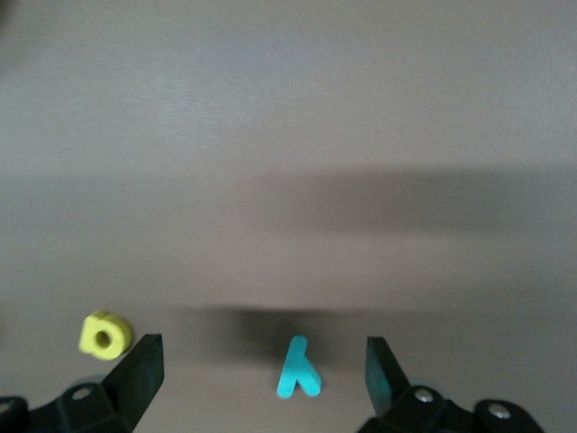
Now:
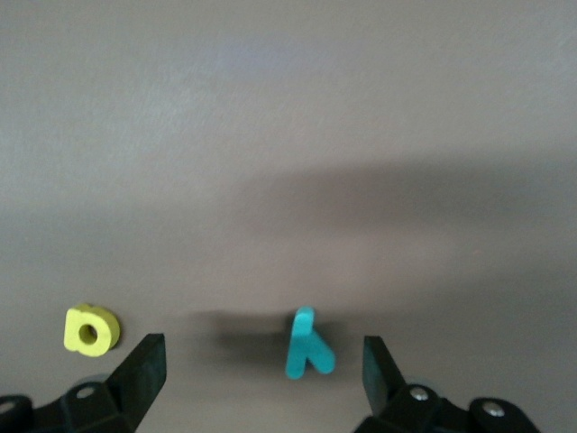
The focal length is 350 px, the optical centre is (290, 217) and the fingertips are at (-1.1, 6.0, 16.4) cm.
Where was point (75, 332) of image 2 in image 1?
[91, 337]
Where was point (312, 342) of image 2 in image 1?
[302, 366]
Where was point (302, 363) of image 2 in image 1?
[292, 384]
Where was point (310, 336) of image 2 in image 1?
[302, 361]
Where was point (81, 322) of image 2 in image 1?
[97, 328]
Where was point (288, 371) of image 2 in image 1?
[280, 390]
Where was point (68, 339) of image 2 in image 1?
[84, 343]
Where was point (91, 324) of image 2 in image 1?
[106, 331]
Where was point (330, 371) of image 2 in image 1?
[316, 394]
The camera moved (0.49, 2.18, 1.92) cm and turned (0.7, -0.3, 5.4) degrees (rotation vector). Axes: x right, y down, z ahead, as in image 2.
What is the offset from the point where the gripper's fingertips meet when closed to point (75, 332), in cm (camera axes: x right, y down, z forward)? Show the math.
Same point in image 1: (91, 337)
Lens distortion: small
Without the rotation = (91, 337) rotated by (-0.7, 0.3, -5.4) degrees = (105, 360)
Disparity in x = 105 - 75 = 30 px
Pixels from centre = 105 - 290 = -185 px
Depth = (focal length × move right - pixels from centre × move ahead) / disparity = (350 × 0.49 - (-185) × 1.92) / 30 = (171.5 - (-355.2)) / 30 = 526.7 / 30 = 17.6 cm
Right of the camera ≈ -11.0 cm
Down from the camera ≈ 5.8 cm
Offset = (right, down, depth) - fingertips = (-11.0, 5.8, 17.6) - (-1.1, 6.0, 16.4) = (-9.9, -0.2, 1.2) cm
Between the fingers? no
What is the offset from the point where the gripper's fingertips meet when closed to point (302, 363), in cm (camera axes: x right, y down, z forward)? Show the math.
Same point in image 1: (292, 384)
Lens distortion: small
Without the rotation = (292, 384) rotated by (-0.7, 0.3, -5.4) degrees = (310, 388)
Disparity in y = 388 - 363 = 25 px
Pixels from centre = 388 - 217 = 171 px
Depth = (focal length × move down - pixels from centre × move ahead) / disparity = (350 × 2.18 - 171 × 1.92) / 25 = (763 - 328.32) / 25 = 434.68 / 25 = 17.4 cm
Right of the camera = (x - centre x) × depth / focal length = (302 - 290) × 17.4 / 350 = 0.6 cm
Down from the camera = (y - centre y) × depth / focal length = (363 - 217) × 17.4 / 350 = 7.3 cm
Offset = (right, down, depth) - fingertips = (0.6, 7.3, 17.4) - (-1.1, 6.0, 16.4) = (1.7, 1.3, 1.0) cm
Between the fingers? maybe
